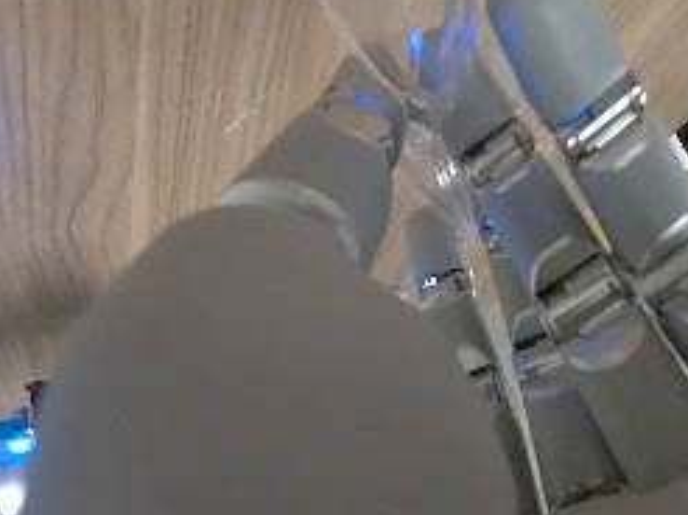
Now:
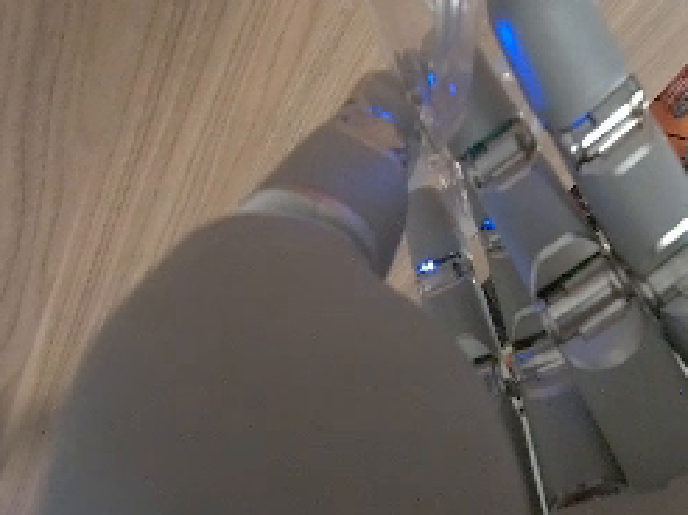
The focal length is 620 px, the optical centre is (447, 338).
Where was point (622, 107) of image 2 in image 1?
moved
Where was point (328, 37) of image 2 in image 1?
out of view
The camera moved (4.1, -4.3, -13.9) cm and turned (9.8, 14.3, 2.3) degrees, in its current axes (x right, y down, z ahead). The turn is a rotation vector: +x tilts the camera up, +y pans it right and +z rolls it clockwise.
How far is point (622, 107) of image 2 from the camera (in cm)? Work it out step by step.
Match in image 1: it moved, so can't triangulate
Depth ≈ 10.5 cm
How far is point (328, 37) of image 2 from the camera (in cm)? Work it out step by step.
Match in image 1: out of view, so can't triangulate
Depth ≈ 35.1 cm
